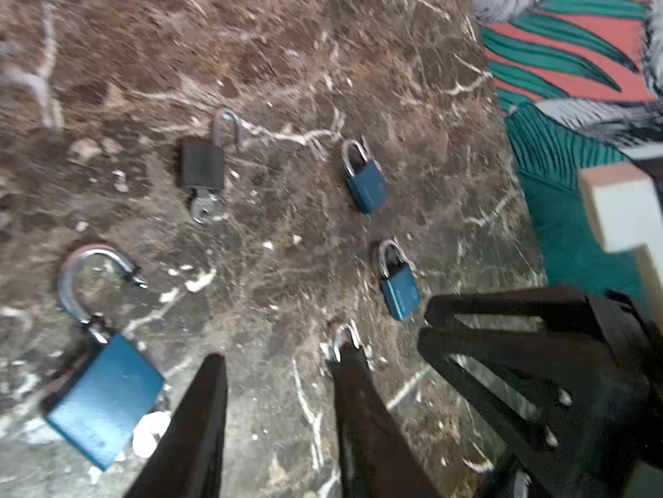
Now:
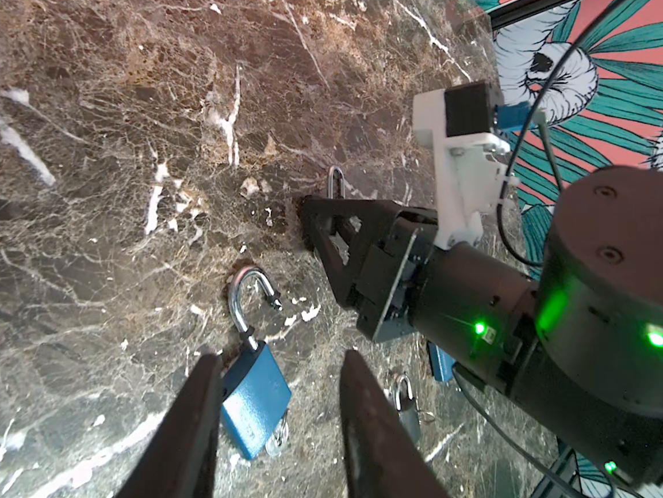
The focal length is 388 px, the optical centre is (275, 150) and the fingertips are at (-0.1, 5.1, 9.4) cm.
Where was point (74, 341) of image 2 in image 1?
out of view
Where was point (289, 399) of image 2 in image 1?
[163, 389]
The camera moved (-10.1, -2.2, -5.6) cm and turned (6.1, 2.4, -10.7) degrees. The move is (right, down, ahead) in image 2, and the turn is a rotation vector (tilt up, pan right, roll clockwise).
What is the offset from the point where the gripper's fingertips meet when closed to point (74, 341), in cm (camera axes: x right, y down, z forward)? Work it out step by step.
Match in image 1: out of view, so can't triangulate
Depth by eye ≈ 18.3 cm
Right of the camera ≈ -9.5 cm
Down from the camera ≈ 8.4 cm
Offset = (right, down, depth) - fingertips = (-9.5, 8.4, 18.3) - (-0.1, 5.1, 9.4) = (-9.4, 3.3, 8.9) cm
Between the fingers? no
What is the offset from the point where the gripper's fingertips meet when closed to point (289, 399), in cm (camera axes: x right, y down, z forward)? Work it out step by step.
Match in image 1: (163, 389)
Lens distortion: small
Without the rotation = (163, 389) rotated by (-6.1, -2.4, 10.7) degrees = (86, 425)
Shift in x = 86 - 289 = -203 px
Pixels from centre = 86 - 275 = -189 px
Depth = (focal length * move right - pixels from centre * move ahead) / shift = (388 * (-10.1) - (-189) * (-5.6)) / (-203) = (-3918.8 - 1058.4) / (-203) = -4977.2 / (-203) = 24.5 cm
Right of the camera ≈ 0.9 cm
Down from the camera ≈ 14.7 cm
Offset = (right, down, depth) - fingertips = (0.9, 14.7, 24.5) - (-0.1, 5.1, 9.4) = (1.0, 9.6, 15.1) cm
Between the fingers? no
